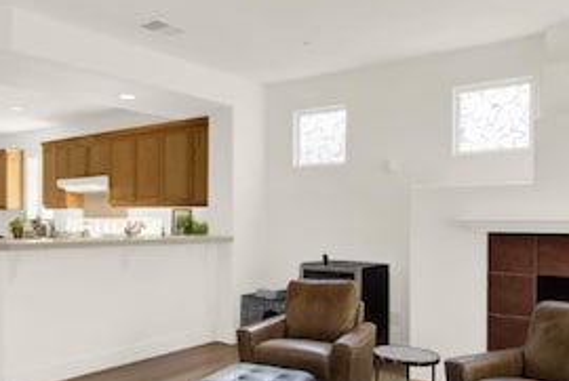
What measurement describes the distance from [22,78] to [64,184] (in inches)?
140

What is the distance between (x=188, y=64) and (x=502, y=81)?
2.65 metres

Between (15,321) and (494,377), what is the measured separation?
317 centimetres

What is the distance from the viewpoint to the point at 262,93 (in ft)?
21.3

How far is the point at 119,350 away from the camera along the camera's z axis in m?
4.94

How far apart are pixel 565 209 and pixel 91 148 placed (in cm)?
535

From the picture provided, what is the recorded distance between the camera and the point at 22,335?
4.11 metres

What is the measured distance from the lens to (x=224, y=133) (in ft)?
20.1

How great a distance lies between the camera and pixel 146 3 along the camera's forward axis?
3.94m

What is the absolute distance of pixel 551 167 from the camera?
4833 millimetres

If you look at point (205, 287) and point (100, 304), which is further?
point (205, 287)

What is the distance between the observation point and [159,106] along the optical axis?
228 inches

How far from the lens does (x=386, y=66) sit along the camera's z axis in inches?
231

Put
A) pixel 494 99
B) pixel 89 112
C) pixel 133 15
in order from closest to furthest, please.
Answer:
pixel 133 15, pixel 494 99, pixel 89 112

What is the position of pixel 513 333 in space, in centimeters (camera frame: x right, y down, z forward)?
(167, 110, 484)

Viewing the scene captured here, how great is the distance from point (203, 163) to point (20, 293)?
2798 millimetres

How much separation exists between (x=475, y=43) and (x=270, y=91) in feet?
6.75

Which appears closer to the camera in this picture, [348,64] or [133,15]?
[133,15]

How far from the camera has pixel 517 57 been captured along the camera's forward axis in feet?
17.3

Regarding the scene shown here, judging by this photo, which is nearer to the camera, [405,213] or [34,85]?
[34,85]

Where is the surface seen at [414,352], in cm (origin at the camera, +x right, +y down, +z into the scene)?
(75, 100, 377)

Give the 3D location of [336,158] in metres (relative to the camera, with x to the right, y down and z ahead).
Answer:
(0.46, -0.30, 6.18)

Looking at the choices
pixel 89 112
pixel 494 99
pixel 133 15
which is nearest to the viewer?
pixel 133 15
